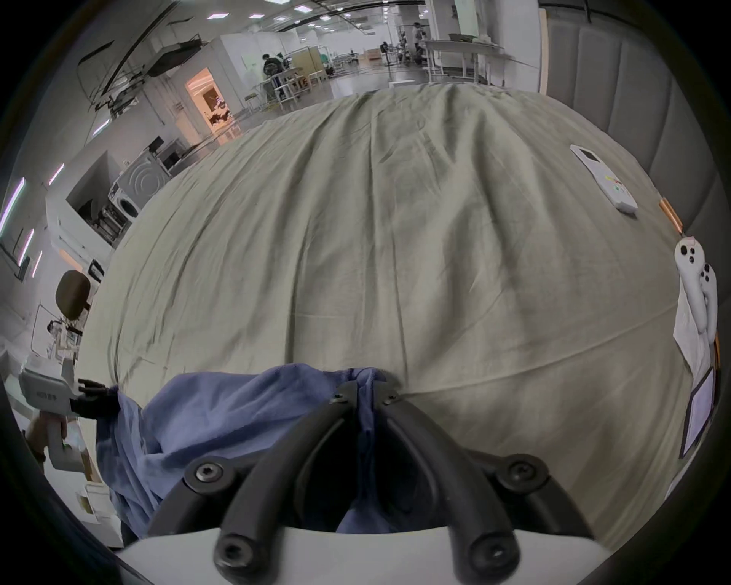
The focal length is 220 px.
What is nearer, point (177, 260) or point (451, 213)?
point (451, 213)

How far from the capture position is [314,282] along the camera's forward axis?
0.509 feet

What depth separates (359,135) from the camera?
26.4cm

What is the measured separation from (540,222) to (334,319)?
0.182m

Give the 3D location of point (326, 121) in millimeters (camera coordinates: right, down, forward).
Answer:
(-79, -342, 340)

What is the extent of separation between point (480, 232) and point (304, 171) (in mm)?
220

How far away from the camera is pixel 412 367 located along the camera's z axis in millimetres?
114

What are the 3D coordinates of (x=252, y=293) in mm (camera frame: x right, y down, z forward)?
(-95, 1, 165)

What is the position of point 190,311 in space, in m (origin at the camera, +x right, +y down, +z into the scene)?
(-0.181, 0.020, 0.176)

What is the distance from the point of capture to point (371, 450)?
8.1cm

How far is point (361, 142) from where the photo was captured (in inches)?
9.86

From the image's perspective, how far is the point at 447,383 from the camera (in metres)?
0.105

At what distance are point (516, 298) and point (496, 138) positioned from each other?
0.781 ft

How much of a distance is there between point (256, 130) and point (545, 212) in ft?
2.474

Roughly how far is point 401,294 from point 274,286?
100 mm

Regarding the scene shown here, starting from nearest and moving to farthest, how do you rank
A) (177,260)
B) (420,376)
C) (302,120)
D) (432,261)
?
(420,376) < (432,261) < (177,260) < (302,120)

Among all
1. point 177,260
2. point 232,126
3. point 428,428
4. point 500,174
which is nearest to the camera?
point 428,428

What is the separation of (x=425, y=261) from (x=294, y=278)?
0.098 meters

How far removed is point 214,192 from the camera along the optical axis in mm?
304

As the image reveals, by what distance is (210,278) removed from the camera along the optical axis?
0.622 ft

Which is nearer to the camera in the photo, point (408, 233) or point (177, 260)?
point (408, 233)

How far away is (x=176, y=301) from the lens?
7.49 inches

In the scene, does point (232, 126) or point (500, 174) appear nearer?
point (500, 174)
